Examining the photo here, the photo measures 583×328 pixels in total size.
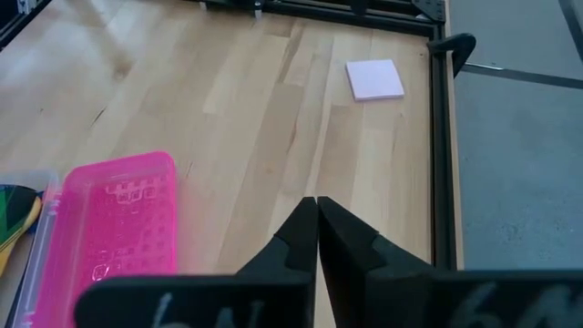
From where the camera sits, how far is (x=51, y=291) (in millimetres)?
305

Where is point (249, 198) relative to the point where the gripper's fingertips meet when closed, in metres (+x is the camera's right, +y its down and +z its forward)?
(-0.063, 0.025, 0.267)

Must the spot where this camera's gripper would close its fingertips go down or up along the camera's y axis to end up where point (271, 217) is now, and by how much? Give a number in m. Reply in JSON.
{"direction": "down", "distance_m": 0.048}

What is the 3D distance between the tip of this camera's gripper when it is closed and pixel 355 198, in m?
0.279

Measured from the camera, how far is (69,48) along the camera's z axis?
0.502 meters

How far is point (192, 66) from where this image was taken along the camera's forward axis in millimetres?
484

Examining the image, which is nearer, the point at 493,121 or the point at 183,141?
the point at 183,141

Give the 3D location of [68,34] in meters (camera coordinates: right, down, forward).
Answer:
(-0.394, -0.230, 0.519)

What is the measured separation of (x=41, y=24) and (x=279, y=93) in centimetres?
46.3

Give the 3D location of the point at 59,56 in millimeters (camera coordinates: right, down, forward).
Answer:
(-388, -180, 492)

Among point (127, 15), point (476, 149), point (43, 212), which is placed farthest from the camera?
point (476, 149)

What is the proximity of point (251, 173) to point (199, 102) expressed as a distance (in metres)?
0.149

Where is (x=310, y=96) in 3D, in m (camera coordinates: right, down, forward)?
(0.031, -0.104, 0.456)

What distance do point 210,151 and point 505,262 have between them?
1316 millimetres

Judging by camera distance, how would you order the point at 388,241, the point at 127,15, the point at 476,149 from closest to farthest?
the point at 388,241
the point at 127,15
the point at 476,149

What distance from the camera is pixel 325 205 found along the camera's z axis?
0.099 metres

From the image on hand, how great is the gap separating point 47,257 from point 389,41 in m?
0.573

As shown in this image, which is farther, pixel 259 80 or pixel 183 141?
pixel 259 80

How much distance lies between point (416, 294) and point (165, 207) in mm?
361

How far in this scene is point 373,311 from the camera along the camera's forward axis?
0.058 metres

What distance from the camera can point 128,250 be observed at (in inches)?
13.26

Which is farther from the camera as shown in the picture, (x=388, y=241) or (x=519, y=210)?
(x=519, y=210)

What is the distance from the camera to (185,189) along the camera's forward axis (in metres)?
0.380

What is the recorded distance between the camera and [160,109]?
44.1 centimetres

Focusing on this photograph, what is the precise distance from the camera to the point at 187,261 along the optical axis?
33.8 cm

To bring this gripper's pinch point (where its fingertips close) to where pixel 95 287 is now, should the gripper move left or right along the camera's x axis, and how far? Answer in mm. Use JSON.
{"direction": "left", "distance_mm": 33}

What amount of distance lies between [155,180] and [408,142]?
0.346 m
